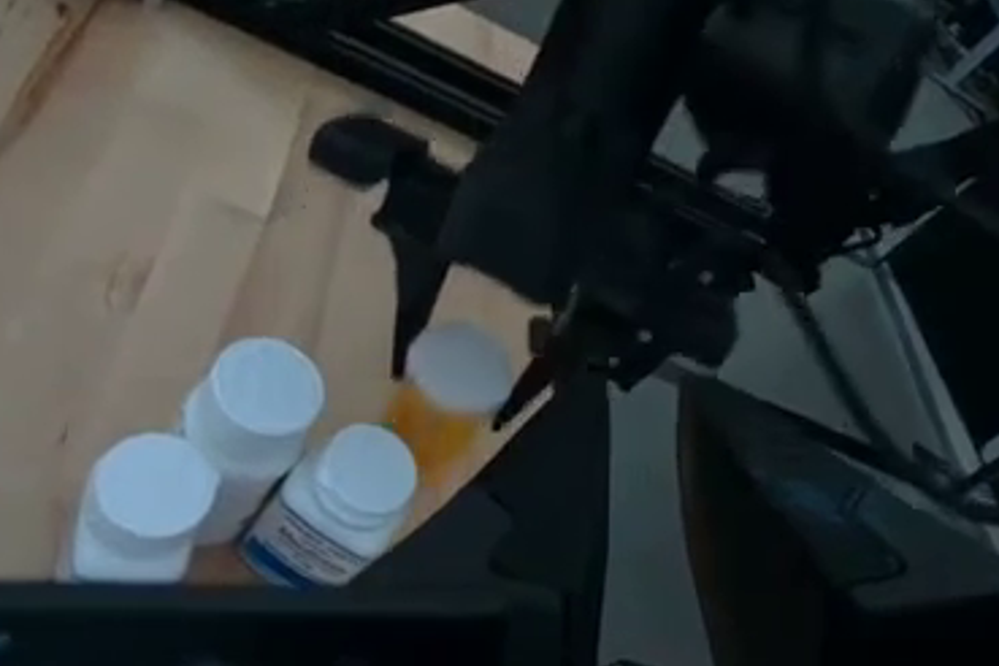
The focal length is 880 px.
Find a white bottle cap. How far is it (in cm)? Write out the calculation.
Location: (453, 366)
Edge pixels: (407, 368), (510, 368)
Size in the image = 510 - 407 = 103 px
True size ~ 4.6 cm
Depth = focal length * true size / size in the image = 880 * 4.6 / 103 = 39.3 cm
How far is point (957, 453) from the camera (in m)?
2.613
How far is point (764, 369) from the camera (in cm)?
240.3
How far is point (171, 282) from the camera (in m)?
0.455
